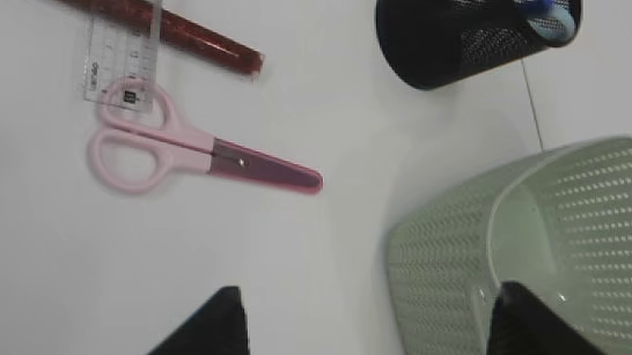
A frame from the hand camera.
jaw tip to the basket at <544, 273> distance	37 centimetres
the scissors at <191, 153> range from camera	28 centimetres
left/right shift for the scissors at <191, 153>	Left: 8 centimetres
